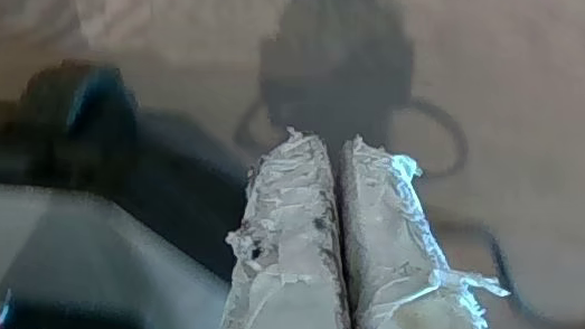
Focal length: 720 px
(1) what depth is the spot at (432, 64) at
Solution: I'd estimate 24.8 inches.
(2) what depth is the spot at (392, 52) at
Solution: I'd estimate 24.9 inches.
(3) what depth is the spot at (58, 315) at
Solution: I'd estimate 20.5 inches.
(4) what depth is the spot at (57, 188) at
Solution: I'd estimate 18.5 inches.
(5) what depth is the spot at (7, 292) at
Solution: I'd estimate 20.4 inches.
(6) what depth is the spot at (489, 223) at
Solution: I'd estimate 27.3 inches.
